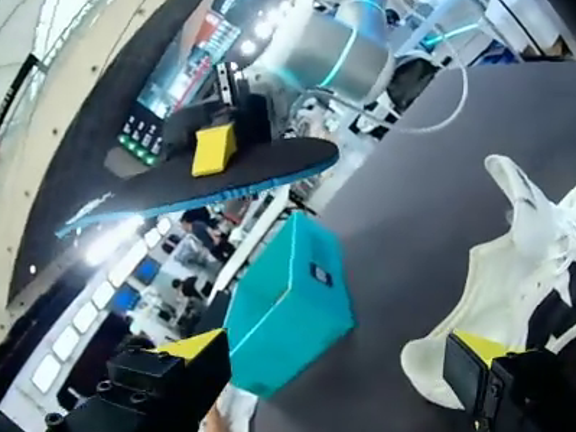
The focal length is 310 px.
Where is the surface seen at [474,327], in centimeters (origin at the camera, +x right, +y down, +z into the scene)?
(16.5, 10.2, 22.5)

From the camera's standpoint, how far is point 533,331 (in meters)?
0.16

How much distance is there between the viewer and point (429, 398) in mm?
204

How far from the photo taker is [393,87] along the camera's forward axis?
148.9 centimetres

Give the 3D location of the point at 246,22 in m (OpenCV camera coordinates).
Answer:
(-1.007, -3.903, 5.304)

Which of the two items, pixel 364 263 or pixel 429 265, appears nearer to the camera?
pixel 429 265

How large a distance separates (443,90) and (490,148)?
44.4 centimetres

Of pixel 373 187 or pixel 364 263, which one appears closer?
pixel 364 263

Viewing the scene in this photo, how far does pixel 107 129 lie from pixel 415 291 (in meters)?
7.13

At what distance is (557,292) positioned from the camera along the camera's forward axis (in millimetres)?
156

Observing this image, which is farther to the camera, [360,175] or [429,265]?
[360,175]

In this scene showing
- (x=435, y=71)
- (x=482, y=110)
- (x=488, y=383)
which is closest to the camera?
(x=488, y=383)

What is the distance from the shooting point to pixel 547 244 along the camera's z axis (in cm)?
15.2

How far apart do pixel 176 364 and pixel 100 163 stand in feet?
25.19

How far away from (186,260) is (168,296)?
36.49 inches

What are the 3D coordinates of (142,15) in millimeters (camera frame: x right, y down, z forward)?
(-2862, -3615, 4267)

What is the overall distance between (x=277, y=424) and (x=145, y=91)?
6994 millimetres

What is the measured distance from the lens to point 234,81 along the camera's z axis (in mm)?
244

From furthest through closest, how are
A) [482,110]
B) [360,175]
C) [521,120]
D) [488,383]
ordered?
[360,175] > [482,110] > [521,120] > [488,383]

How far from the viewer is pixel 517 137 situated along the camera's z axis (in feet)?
1.27

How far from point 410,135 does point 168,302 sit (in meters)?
6.22

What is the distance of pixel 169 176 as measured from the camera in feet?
0.66

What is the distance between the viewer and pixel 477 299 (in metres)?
0.23
